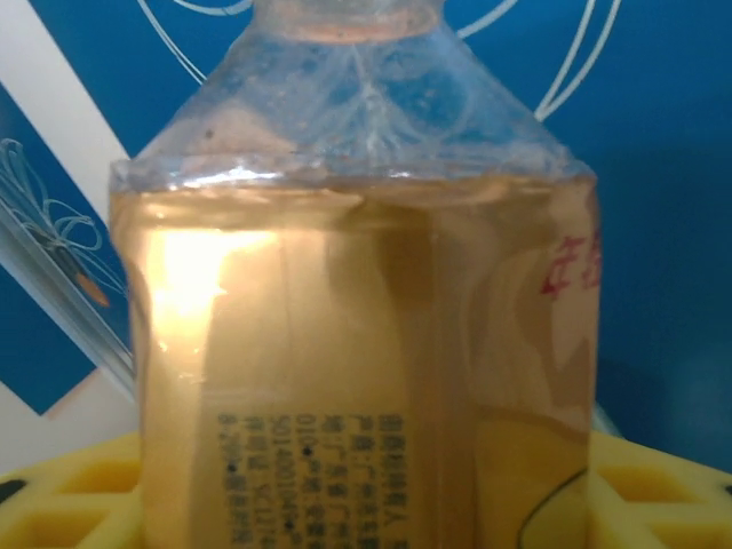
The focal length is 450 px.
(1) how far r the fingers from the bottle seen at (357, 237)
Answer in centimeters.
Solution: approximately 6.1 cm
